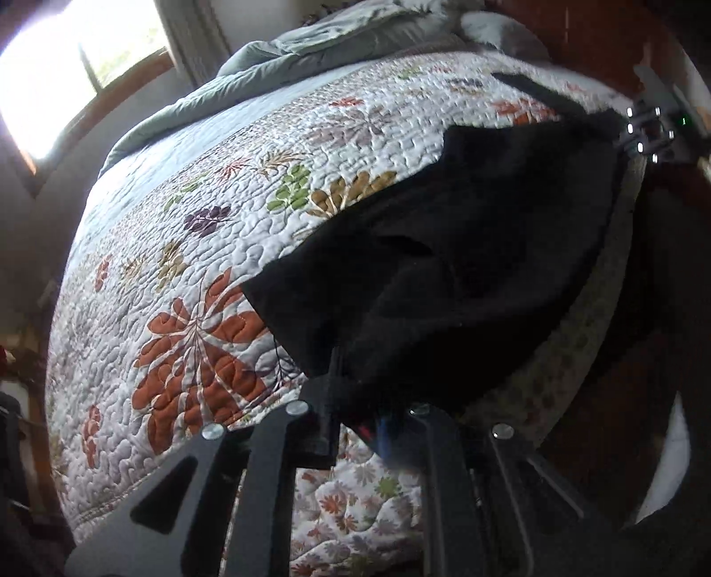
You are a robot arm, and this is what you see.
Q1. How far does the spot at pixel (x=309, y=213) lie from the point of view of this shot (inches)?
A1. 11.1in

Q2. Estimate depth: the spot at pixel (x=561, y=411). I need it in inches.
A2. 5.5in

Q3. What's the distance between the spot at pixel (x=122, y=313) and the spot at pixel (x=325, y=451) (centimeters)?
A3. 35.5cm

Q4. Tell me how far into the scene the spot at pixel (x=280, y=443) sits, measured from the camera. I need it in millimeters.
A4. 65mm

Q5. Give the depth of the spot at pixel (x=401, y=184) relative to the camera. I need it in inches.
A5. 9.4in

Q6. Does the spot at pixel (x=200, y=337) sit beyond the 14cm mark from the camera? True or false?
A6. true

